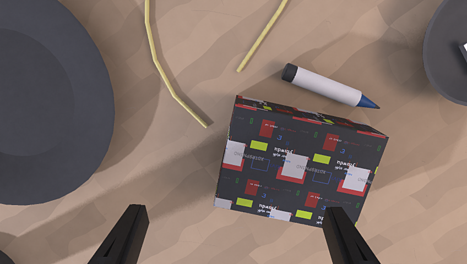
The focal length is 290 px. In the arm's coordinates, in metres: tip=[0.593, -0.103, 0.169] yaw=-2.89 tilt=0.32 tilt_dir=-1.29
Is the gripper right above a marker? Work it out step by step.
Marker: pixel (325, 87)
Spot straight below the gripper: (237, 137)
Error right in the image ≈ 0.074 m
Error up in the image ≈ 0.035 m
Image right, in the arm's axes = (cos(yaw), sin(yaw)) = (cos(-2.89), sin(-2.89)) = (-0.969, -0.249)
Image up, in the arm's axes = (-sin(yaw), cos(yaw)) = (0.249, -0.969)
Move = error right * image right + error up * image up = 0.074 * (-0.969, -0.249) + 0.035 * (0.249, -0.969) = (-0.063, -0.052) m
Goal = tip + move = (0.593, -0.103) + (-0.063, -0.052) = (0.530, -0.155) m
Length of the move = sqrt((-0.063)^2 + (-0.052)^2) = 0.082 m
Lined up (within 0.02 m)? 0.082 >= 0.02, so no
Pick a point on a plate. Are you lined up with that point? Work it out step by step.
Plate: pixel (49, 103)
Spot straight below the gripper: (237, 137)
Error right in the image ≈ -0.172 m
Error up in the image ≈ 0.016 m
Image right, in the arm's axes = (cos(yaw), sin(yaw)) = (cos(-2.89), sin(-2.89)) = (-0.969, -0.249)
Image up, in the arm's axes = (-sin(yaw), cos(yaw)) = (0.249, -0.969)
Move = error right * image right + error up * image up = -0.172 * (-0.969, -0.249) + 0.016 * (0.249, -0.969) = (0.171, 0.027) m
Goal = tip + move = (0.593, -0.103) + (0.171, 0.027) = (0.764, -0.076) m
Length of the move = sqrt(0.171^2 + 0.027^2) = 0.173 m
Lined up (within 0.02 m)? 0.173 >= 0.02, so no
